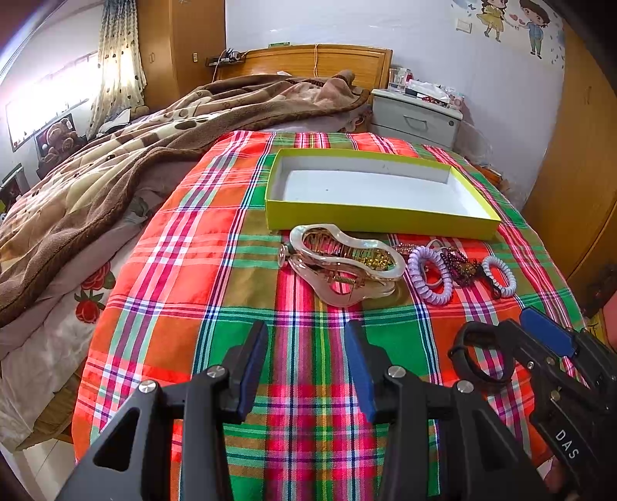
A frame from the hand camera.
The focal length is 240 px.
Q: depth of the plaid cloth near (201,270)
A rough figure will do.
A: 20 cm.
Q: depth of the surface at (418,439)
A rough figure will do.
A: 5 cm.
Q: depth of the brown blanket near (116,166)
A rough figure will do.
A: 47 cm.
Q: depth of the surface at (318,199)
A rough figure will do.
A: 27 cm.
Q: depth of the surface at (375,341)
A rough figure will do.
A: 16 cm.
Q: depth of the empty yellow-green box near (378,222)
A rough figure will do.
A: 23 cm.
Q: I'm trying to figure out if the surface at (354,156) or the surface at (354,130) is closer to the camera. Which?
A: The surface at (354,156).
